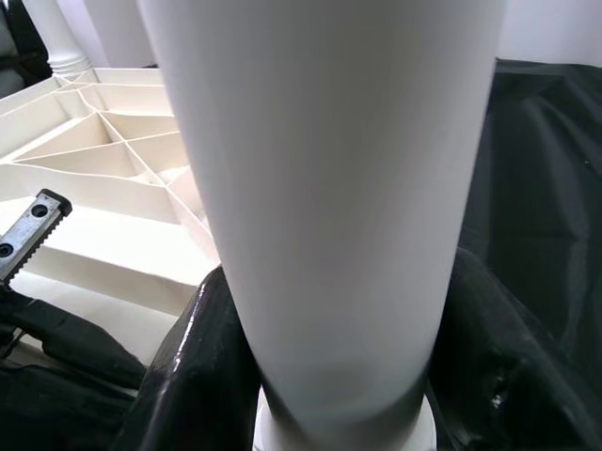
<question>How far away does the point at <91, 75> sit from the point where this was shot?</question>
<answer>It's roughly 46.3 centimeters from the lens.</answer>
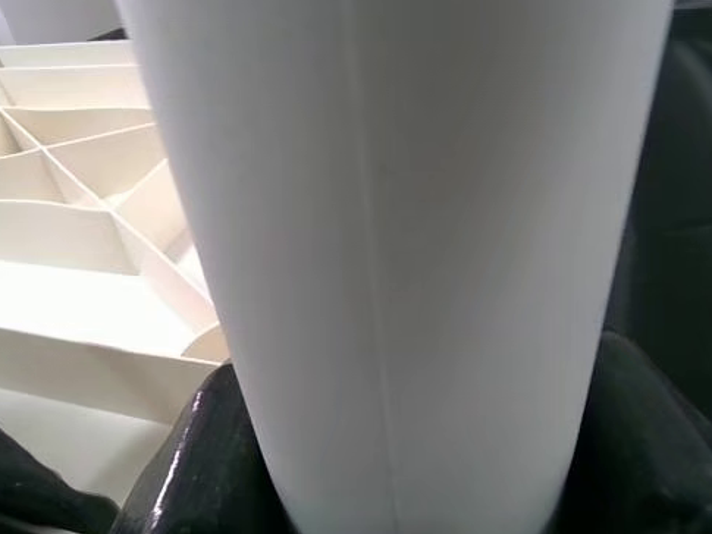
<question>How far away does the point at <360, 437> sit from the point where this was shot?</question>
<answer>It's roughly 5.2 centimeters from the lens.</answer>
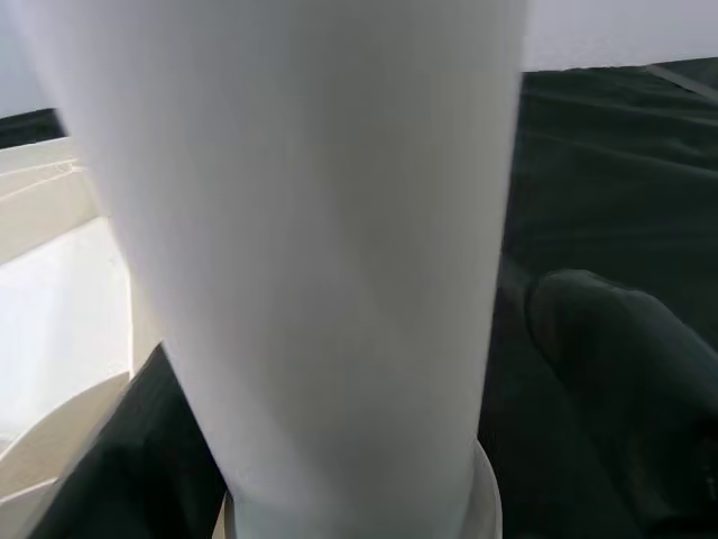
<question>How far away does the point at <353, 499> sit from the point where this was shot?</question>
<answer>It's roughly 6.2 centimeters from the lens.</answer>
